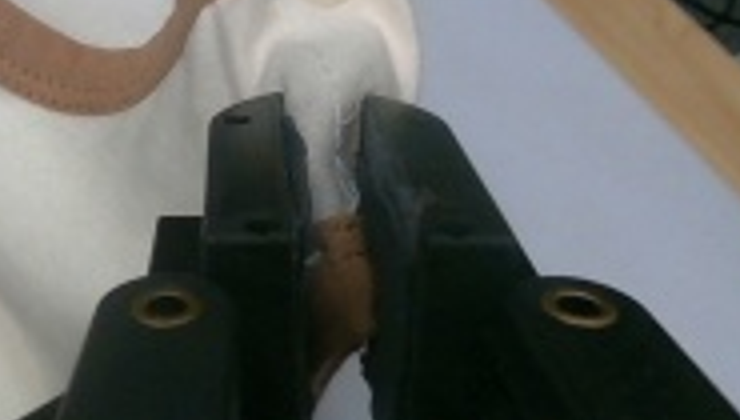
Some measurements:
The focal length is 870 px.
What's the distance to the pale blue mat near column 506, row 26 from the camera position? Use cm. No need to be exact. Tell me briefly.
37 cm or so.
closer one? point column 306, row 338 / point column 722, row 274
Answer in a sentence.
That's point column 306, row 338.
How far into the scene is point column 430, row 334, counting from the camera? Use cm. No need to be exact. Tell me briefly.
8 cm from the camera.
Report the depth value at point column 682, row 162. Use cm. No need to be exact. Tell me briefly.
Roughly 37 cm.
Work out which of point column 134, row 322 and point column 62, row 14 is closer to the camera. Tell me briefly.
Should be point column 134, row 322.
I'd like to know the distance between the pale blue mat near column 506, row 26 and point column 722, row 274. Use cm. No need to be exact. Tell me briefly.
Just about 13 cm.
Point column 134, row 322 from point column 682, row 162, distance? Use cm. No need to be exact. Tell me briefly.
About 33 cm.
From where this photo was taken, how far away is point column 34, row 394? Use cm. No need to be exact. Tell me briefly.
Maybe 23 cm.
